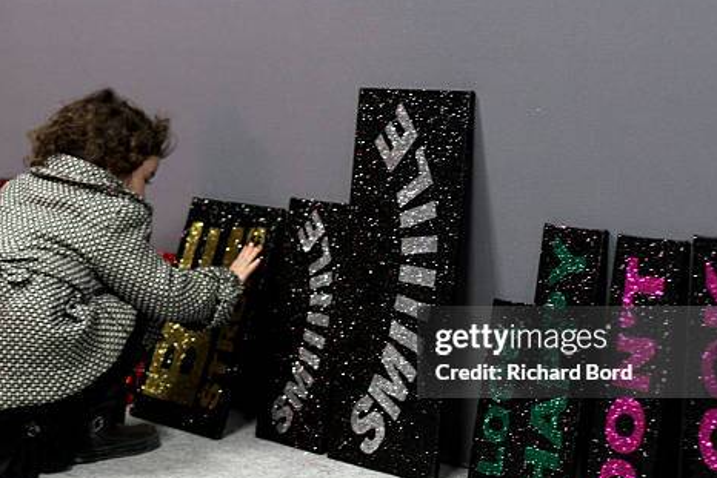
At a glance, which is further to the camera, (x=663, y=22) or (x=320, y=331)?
(x=320, y=331)

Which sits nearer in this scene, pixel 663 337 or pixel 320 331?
pixel 663 337

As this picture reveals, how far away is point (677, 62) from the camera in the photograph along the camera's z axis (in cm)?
251

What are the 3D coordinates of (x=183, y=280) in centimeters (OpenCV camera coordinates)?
(-40, 9, 290)

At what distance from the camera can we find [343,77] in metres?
3.06

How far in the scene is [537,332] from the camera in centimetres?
272

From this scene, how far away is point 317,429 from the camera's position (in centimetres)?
303

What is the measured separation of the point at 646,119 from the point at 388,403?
0.85m

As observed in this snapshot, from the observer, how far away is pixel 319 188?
3.14m

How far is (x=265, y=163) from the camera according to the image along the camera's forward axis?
10.7ft

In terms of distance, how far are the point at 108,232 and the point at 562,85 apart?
104cm

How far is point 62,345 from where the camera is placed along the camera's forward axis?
2.77 m

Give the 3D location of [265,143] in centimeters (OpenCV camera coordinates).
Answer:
(-24, -24, 326)

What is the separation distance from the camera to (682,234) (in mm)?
2553

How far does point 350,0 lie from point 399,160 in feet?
1.36

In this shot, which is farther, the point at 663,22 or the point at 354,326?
the point at 354,326

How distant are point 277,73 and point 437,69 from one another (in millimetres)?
495

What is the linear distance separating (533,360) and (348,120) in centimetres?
75

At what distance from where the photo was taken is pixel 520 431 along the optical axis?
2.68 m

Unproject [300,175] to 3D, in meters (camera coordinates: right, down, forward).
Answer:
(-0.14, -0.16, 3.18)

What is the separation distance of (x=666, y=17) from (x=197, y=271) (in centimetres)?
120
